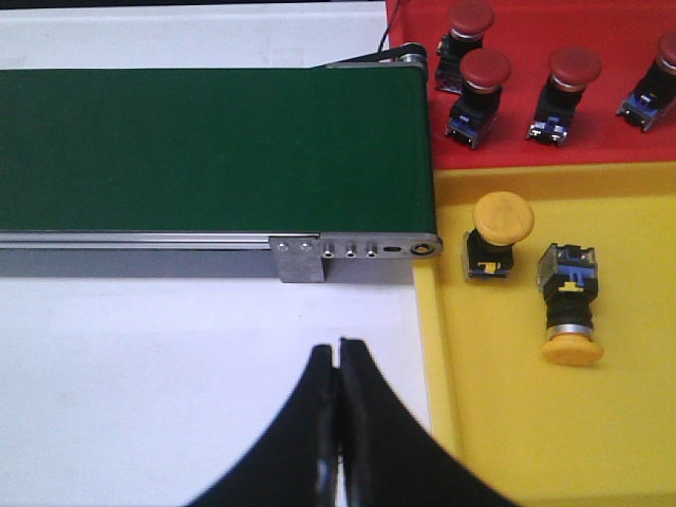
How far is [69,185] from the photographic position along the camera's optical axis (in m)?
0.37

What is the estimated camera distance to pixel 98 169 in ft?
1.22

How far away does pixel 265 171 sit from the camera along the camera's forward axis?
366 millimetres

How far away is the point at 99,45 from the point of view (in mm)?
537

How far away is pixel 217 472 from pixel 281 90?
275mm

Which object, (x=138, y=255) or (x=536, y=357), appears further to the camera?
(x=138, y=255)

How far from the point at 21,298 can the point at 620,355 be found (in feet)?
1.45

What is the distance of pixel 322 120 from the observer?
1.266 feet

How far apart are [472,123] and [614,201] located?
0.421 ft

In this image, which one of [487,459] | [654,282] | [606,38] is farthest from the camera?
[606,38]

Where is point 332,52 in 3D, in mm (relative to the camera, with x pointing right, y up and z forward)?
(-2, 189, 522)

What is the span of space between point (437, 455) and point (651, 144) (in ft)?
1.52

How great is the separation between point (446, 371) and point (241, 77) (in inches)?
10.51

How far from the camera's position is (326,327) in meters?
0.38

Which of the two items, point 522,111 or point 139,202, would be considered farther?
point 522,111

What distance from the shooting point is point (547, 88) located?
0.41 m

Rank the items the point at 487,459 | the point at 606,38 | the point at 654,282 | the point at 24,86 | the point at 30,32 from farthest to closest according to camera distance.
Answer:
the point at 30,32
the point at 606,38
the point at 24,86
the point at 654,282
the point at 487,459

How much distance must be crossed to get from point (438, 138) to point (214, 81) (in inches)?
7.67

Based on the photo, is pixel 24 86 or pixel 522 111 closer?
pixel 24 86

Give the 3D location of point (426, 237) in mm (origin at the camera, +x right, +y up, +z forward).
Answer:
(59, 3, 336)

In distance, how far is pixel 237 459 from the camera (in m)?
0.34

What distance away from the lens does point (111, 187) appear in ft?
1.19

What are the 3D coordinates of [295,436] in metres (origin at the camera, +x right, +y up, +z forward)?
(-0.006, -0.029, 0.076)
